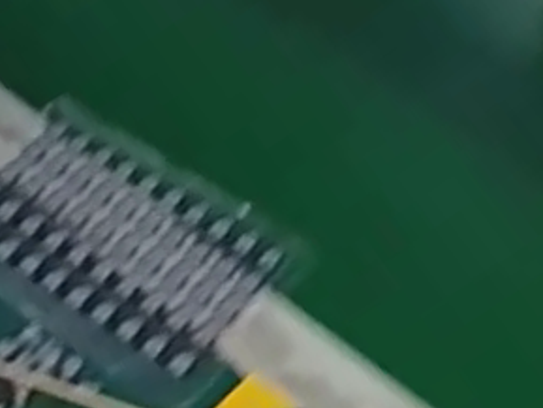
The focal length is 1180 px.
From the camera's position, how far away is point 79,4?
1266 millimetres

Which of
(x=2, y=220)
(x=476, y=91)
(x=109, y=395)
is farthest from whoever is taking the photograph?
(x=476, y=91)

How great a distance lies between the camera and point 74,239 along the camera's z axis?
59.1 cm

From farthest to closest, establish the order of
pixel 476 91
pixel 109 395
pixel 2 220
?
pixel 476 91 > pixel 2 220 > pixel 109 395

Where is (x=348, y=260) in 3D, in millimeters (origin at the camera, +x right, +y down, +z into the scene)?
(57, 42, 891)

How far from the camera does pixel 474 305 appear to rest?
0.90 meters

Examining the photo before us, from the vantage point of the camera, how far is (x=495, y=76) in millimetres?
843

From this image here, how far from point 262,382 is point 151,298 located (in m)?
0.07

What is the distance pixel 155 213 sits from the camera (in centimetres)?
60.8

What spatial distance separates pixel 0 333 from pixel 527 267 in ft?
1.51

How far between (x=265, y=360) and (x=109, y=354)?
0.240 feet

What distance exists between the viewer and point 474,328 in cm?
90.7

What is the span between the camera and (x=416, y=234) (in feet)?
2.91

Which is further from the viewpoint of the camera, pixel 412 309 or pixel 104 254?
pixel 412 309

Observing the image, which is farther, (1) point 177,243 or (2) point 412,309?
(2) point 412,309

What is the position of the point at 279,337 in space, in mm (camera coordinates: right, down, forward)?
(3, 63, 566)

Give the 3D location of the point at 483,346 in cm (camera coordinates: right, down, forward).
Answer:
(15.9, 10.7, 91.1)

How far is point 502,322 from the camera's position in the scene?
90.4cm

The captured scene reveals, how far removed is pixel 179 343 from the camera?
0.56 metres

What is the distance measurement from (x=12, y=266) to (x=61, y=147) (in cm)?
7.9

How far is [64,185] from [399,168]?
32.8 centimetres

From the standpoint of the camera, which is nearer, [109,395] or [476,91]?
[109,395]

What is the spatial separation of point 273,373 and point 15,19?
31.45 inches
